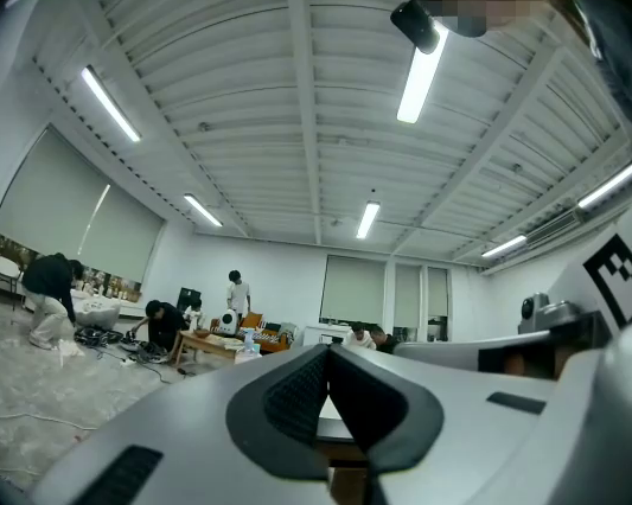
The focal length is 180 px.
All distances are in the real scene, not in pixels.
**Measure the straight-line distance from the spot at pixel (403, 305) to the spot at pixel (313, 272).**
Straight line: 2.40 meters.

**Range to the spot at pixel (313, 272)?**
It's about 4.40 meters away.

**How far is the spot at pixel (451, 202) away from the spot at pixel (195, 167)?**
It comes to 4.11 meters.

